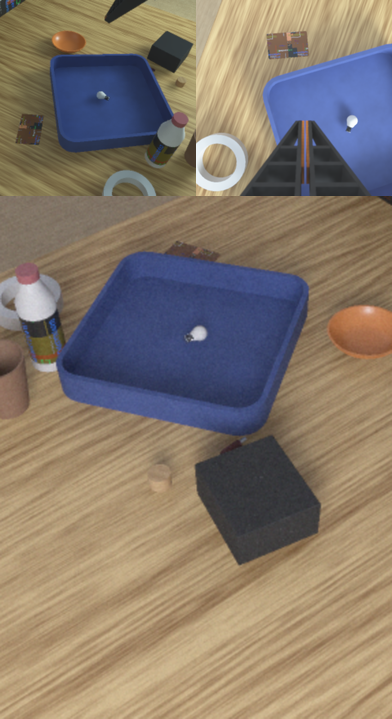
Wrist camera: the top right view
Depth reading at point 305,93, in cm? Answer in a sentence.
I'd estimate 41.7 centimeters.

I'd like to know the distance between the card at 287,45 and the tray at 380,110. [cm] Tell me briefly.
24.4 centimeters

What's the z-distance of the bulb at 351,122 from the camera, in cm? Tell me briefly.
39.8 centimeters, roughly.

